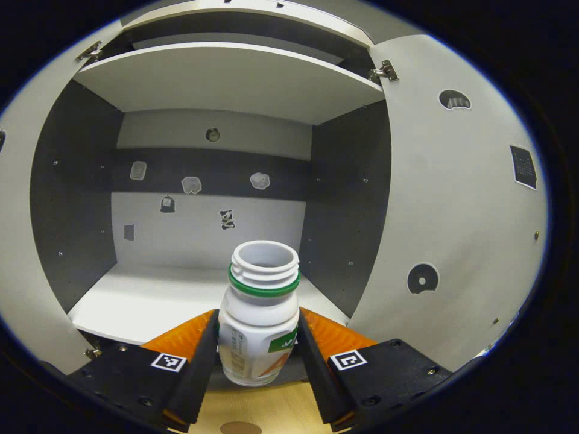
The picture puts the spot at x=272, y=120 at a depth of 426 millimetres.
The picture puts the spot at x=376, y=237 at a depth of 271 millimetres.
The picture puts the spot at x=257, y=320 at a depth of 80 millimetres.
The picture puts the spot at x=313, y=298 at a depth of 373 millimetres.
